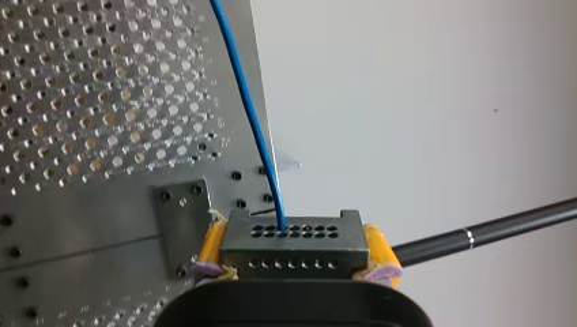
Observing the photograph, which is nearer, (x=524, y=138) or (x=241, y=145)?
(x=241, y=145)

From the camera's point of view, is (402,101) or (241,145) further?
(402,101)

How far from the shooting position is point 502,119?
0.548 metres

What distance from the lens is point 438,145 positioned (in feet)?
1.726

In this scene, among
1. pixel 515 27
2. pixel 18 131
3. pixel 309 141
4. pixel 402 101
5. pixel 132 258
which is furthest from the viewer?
pixel 515 27

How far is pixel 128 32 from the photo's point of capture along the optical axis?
14.99 inches

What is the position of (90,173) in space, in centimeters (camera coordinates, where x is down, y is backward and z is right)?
(-0.1, -38.8, -18.8)

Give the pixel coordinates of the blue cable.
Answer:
(249,108)

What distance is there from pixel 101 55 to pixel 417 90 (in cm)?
35.3

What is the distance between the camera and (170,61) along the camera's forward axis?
0.394 meters

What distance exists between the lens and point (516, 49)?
540 mm

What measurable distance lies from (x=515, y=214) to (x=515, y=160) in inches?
3.05

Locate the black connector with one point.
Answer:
(293, 241)

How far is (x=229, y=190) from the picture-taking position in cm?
42.7

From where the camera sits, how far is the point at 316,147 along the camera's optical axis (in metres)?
0.474

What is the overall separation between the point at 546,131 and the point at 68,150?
1.949ft

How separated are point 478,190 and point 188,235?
38.4 cm

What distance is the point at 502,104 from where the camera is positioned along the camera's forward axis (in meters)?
0.545

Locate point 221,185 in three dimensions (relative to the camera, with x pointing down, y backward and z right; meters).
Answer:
(0.011, -0.424, -0.072)
